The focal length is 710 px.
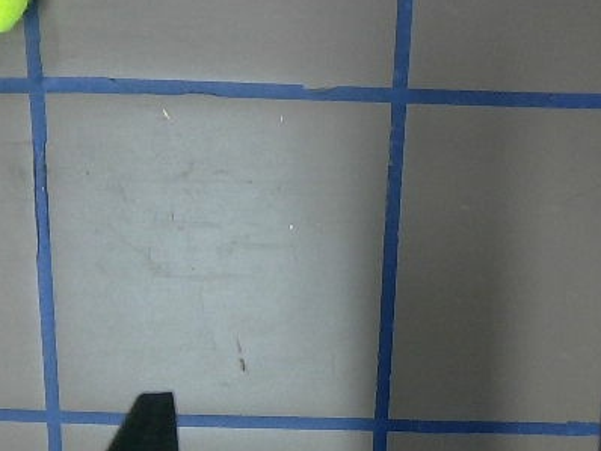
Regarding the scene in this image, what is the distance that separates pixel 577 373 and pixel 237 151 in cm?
29.0

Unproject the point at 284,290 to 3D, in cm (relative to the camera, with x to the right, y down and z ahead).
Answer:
(-1.1, 4.6, 49.6)

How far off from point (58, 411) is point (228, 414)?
0.124 m

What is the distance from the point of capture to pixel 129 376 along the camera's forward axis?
1.688 feet

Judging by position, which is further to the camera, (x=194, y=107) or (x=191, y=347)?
(x=191, y=347)

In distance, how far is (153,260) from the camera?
0.495 metres

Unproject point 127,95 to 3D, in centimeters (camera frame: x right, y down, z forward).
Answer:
(-11.3, -8.5, 47.1)

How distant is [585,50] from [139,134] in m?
0.298

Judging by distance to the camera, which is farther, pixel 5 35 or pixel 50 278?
pixel 50 278

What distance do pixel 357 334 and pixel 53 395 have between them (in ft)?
0.736

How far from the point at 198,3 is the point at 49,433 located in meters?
0.325

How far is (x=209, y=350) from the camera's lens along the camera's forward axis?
50.8 cm

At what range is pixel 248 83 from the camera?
466 mm

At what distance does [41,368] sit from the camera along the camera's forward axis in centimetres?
51.5

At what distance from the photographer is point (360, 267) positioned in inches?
19.31

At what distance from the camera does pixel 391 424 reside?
516mm

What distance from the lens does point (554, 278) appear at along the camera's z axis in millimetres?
487

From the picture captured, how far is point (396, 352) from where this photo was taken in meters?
0.503

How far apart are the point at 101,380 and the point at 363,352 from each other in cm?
18.9

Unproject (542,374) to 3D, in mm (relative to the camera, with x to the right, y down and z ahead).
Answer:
(176, 108, 503)

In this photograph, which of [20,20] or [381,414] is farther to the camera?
[381,414]
